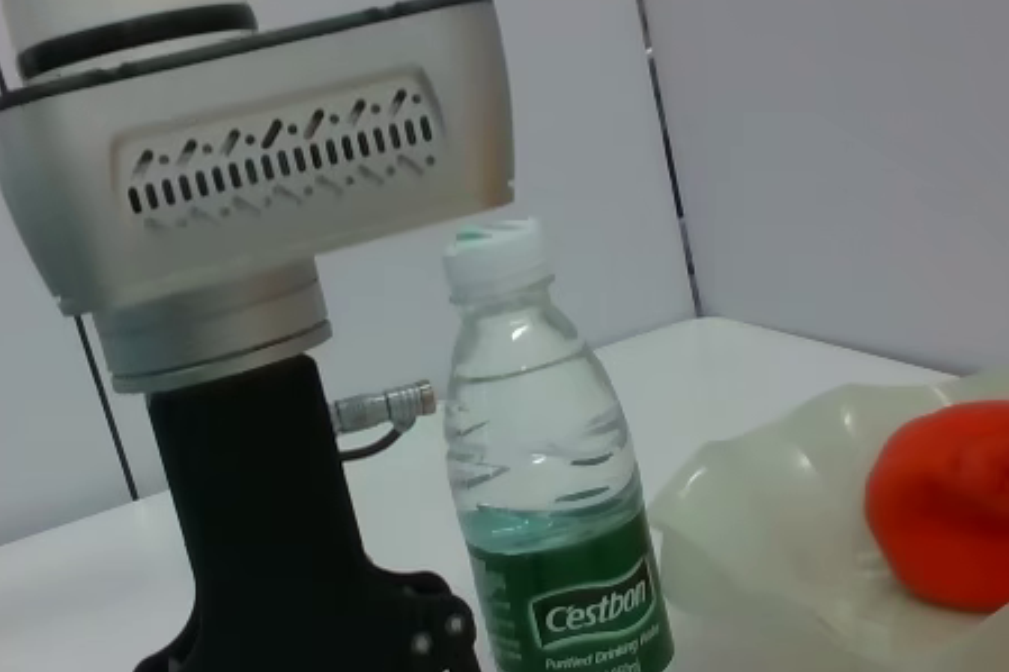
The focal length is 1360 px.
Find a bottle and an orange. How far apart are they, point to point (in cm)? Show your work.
Bottle: pixel (558, 500), depth ≈ 41.7 cm
Orange: pixel (992, 500), depth ≈ 45.6 cm
Difference in the image plane ≈ 14.8 cm
Depth difference = 45.6 − 41.7 = 3.9 cm
Straight-line distance = √(difference in the image plane² + depth difference²) = √(14.8² + 3.9²) = 15.3 cm
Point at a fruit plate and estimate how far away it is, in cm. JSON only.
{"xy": [837, 589], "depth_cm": 51.3}
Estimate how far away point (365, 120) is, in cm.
30.0
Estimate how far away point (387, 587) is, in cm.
34.7
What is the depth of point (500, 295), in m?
0.410
